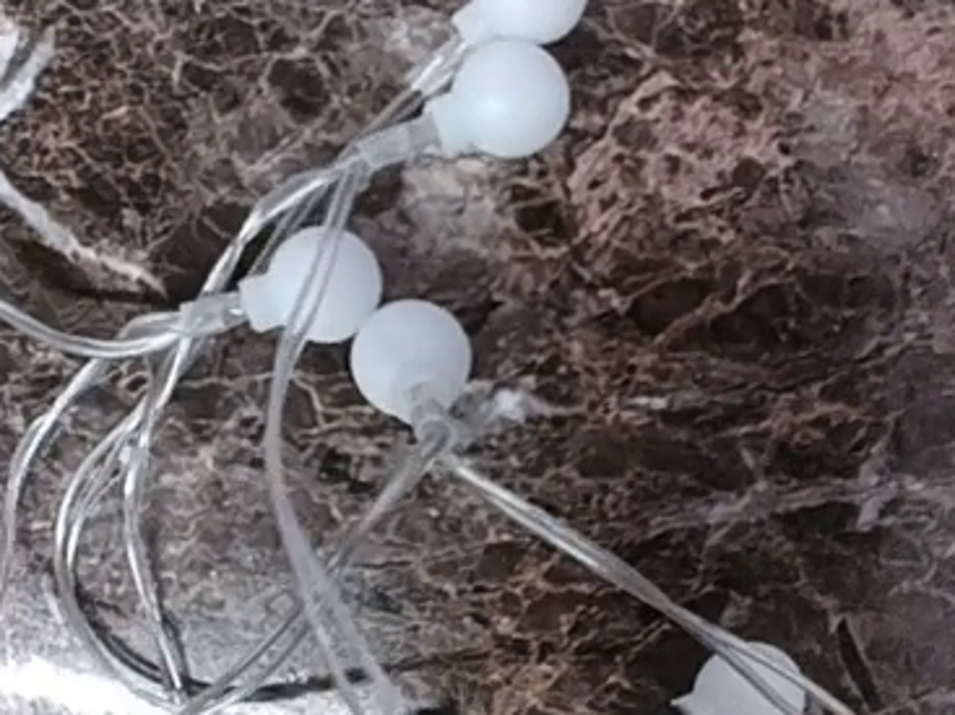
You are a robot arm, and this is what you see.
Question: Jaw opening for the bulb @ <415, 357>, in centimetres?
Answer: 1.6 cm

